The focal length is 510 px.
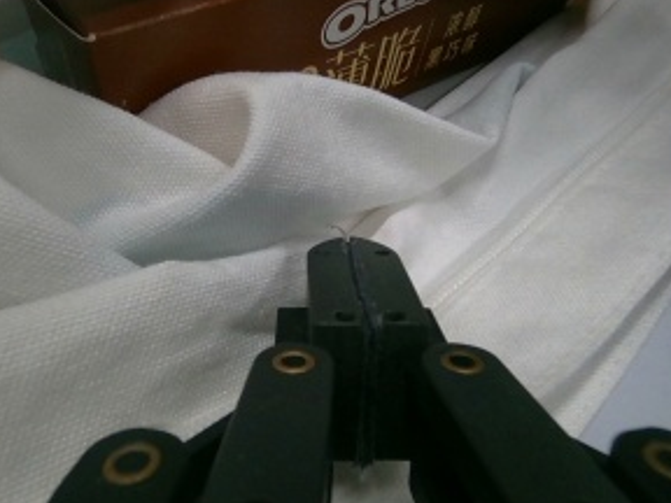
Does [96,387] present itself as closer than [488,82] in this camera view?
Yes

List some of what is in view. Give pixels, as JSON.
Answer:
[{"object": "white cloth bag", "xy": [92, 324]}]

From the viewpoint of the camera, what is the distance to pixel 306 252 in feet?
0.35

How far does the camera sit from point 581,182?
16.1cm

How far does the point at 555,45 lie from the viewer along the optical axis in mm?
196

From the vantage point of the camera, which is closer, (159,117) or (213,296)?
(213,296)

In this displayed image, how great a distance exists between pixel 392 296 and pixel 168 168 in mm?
51

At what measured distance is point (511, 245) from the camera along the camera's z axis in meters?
0.14

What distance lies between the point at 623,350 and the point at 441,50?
0.11m

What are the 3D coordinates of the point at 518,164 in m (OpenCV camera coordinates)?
(0.056, -0.027, 0.161)

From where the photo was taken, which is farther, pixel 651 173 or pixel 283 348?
pixel 651 173

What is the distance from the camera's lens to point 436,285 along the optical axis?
12.9cm

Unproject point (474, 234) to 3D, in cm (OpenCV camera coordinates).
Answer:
(3.8, -0.5, 14.4)

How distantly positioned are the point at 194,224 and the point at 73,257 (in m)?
0.02

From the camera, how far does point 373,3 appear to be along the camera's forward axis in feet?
0.45

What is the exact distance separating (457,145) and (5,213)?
0.10m

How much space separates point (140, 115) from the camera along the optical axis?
0.371ft

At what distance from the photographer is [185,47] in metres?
0.11
